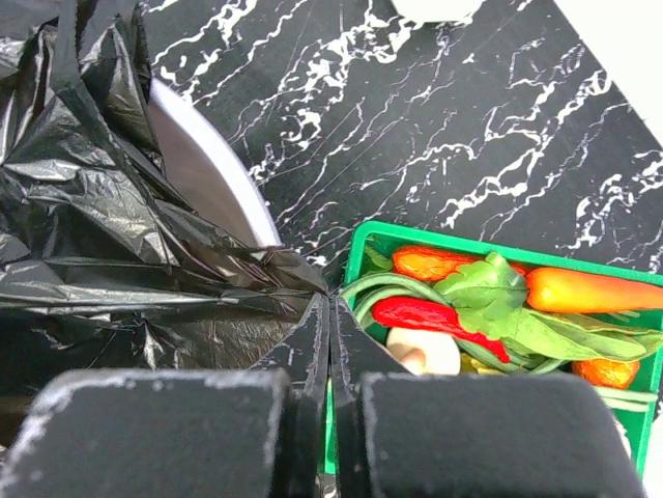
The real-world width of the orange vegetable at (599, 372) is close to 1.1 inches.
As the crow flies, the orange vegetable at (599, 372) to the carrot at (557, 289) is 4.5 inches.
